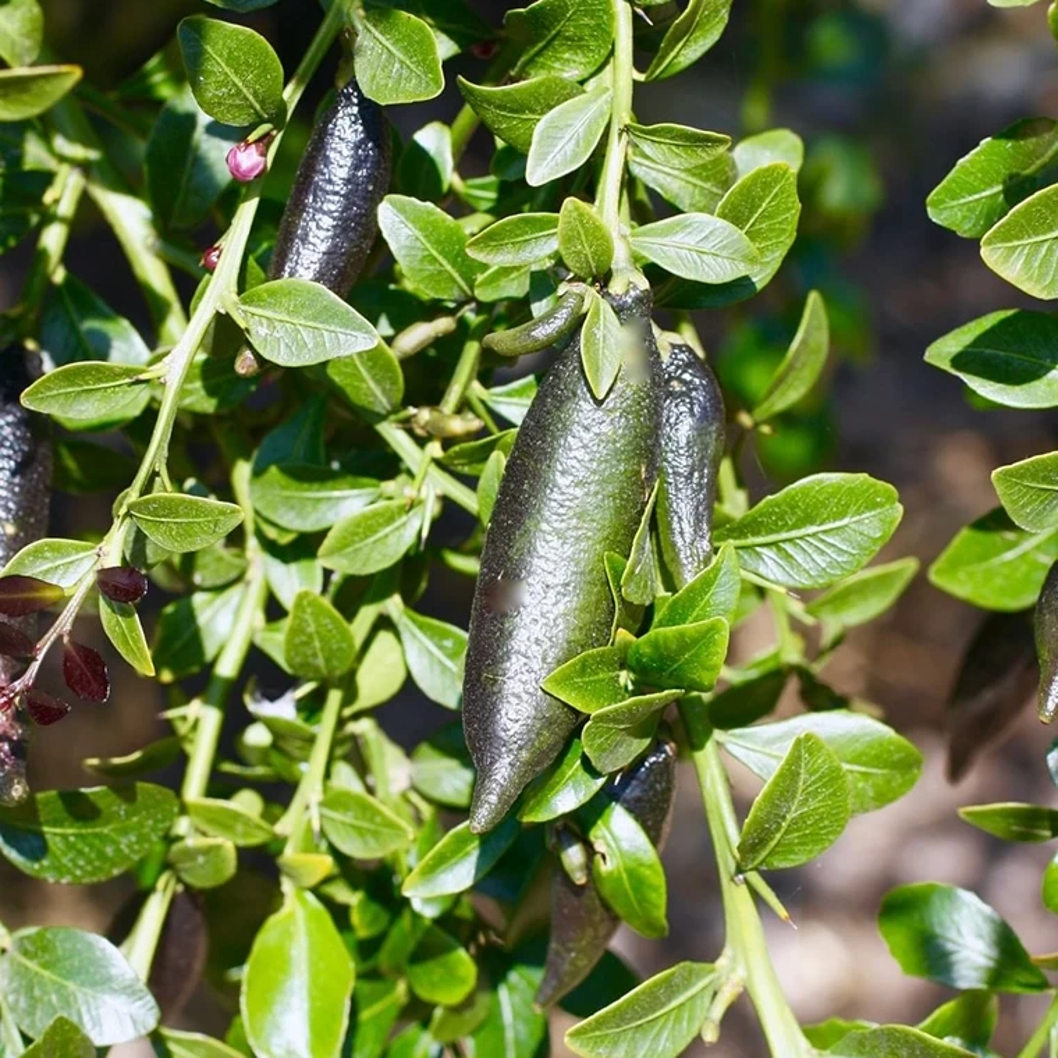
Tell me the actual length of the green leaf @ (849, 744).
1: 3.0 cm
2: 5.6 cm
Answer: 1
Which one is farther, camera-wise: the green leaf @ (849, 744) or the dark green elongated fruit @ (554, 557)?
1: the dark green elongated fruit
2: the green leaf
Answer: 2
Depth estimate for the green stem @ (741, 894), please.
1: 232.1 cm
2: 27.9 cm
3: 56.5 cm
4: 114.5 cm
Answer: 2
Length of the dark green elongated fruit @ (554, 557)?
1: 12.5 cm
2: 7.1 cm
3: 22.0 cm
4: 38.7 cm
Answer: 2
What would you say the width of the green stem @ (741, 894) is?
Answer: 0.4 cm
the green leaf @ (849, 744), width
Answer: 1.5 cm
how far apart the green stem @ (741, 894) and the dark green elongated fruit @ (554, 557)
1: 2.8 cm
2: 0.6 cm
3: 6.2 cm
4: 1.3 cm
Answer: 3
